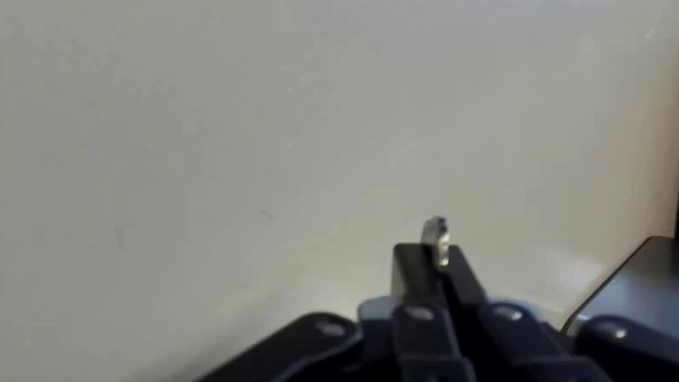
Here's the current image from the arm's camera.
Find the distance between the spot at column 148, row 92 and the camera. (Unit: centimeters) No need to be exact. Roughly 19 cm.
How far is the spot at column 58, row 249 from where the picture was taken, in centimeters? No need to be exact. Somewhere near 17 cm.
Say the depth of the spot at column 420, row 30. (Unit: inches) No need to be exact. 11 in or so.
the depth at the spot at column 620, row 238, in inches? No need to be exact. 22 in from the camera.
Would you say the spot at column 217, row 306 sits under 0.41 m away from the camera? yes
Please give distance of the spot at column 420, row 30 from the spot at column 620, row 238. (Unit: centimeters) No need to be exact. Looks like 36 cm.
